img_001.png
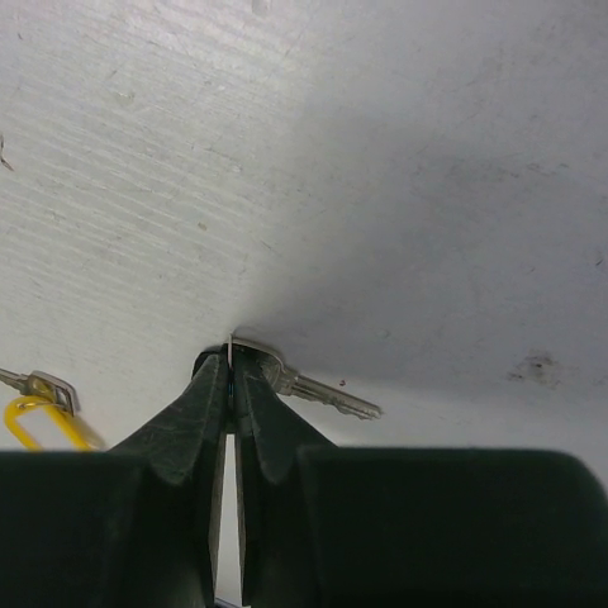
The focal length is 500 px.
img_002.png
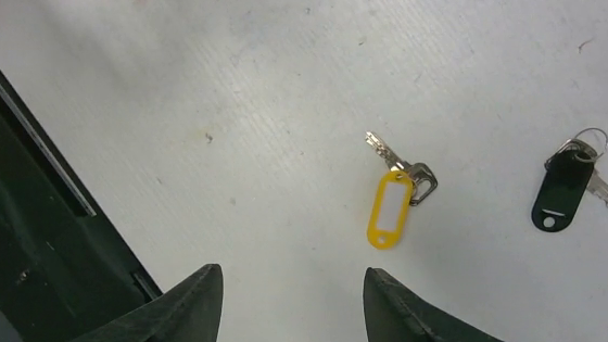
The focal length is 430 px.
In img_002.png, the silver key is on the right.
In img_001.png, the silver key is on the left.
